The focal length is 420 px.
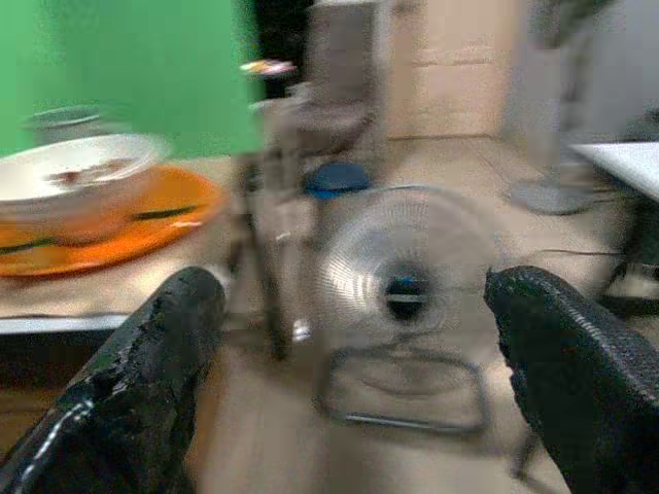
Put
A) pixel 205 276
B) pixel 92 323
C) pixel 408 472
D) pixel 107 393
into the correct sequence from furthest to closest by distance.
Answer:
1. pixel 408 472
2. pixel 92 323
3. pixel 205 276
4. pixel 107 393

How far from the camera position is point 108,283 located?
32.4cm

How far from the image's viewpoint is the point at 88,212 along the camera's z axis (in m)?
0.349

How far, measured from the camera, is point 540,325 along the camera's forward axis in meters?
0.079

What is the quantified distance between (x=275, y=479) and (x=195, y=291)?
896 mm

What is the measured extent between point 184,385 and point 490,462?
0.924m

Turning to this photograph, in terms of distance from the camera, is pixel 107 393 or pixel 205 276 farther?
pixel 205 276

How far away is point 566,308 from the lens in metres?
0.073

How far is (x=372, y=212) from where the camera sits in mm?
901

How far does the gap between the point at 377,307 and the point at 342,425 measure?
290 millimetres

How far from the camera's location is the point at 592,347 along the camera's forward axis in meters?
0.067

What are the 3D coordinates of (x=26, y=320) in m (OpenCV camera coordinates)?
(-0.218, 0.055, 0.303)

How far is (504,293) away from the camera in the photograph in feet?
0.303

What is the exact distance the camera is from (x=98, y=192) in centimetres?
34.2

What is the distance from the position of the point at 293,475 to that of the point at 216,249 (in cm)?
65.8

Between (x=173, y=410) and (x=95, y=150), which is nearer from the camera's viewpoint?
(x=173, y=410)

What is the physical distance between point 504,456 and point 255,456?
1.680ft

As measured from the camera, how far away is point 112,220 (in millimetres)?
370

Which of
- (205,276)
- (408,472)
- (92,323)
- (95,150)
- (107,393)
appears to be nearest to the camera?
(107,393)

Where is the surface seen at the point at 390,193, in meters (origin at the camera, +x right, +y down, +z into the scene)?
(0.131, -0.106, 0.891)

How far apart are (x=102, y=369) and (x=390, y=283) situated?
0.850 meters

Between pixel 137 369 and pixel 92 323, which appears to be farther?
pixel 92 323

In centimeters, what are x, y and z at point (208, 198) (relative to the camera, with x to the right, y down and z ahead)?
(-12.0, -4.5, 41.7)
